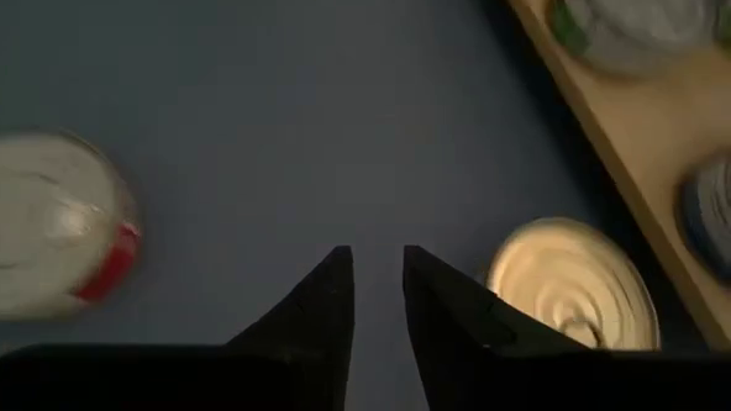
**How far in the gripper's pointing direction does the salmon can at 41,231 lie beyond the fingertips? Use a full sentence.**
Along where the gripper points, the separation between its tips and the salmon can at 41,231 is 5.9 centimetres.

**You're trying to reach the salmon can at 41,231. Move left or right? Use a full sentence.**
Compared with the jaws, the salmon can at 41,231 is off to the left.

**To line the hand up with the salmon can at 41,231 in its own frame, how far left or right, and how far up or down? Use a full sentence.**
To center the salmon can at 41,231 on the tool axis, the gripper moves 14.0 centimetres to the left and 2.1 centimetres down.

